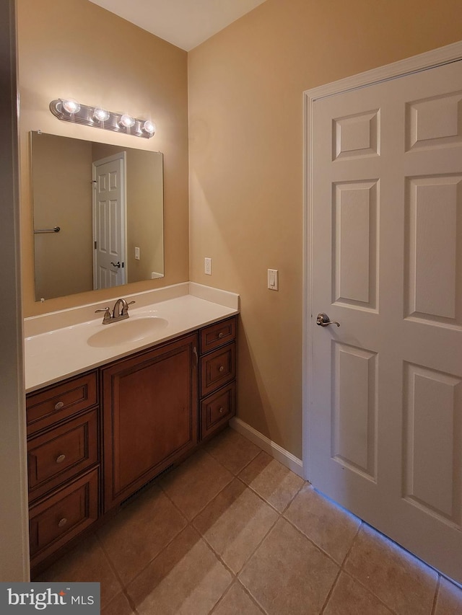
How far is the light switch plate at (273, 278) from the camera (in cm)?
188.3
